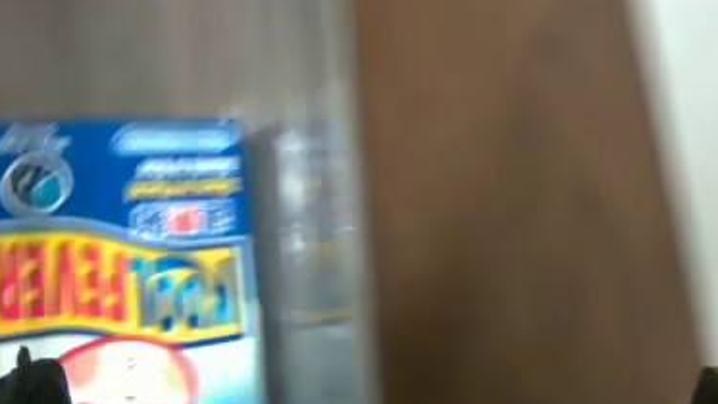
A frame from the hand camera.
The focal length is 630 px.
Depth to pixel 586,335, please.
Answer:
roughly 39 cm
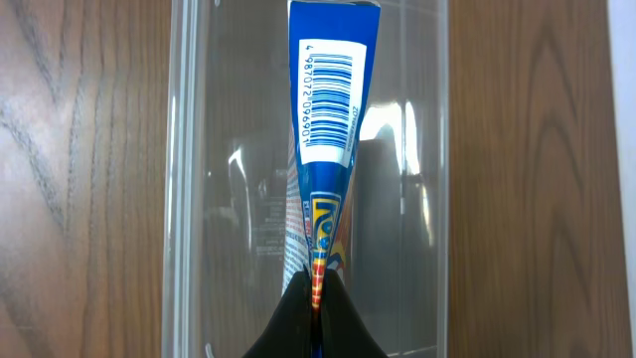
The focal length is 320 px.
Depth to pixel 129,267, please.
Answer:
roughly 21 cm
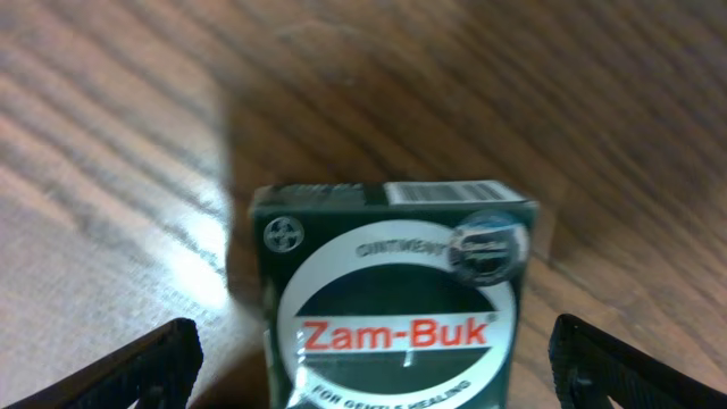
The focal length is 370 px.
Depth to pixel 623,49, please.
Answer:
roughly 10 cm
